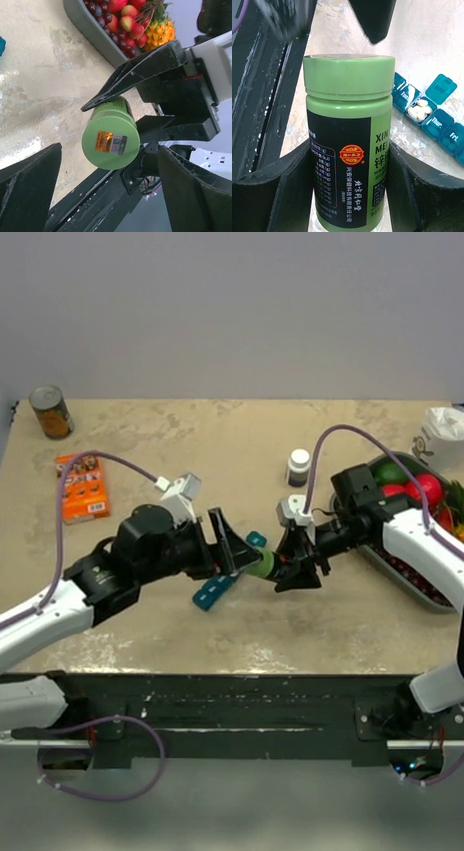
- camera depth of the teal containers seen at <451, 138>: 247 millimetres
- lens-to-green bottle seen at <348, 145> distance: 94 millimetres
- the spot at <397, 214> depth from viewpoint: 100 millimetres
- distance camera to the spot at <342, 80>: 84 millimetres
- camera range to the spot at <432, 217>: 60 millimetres
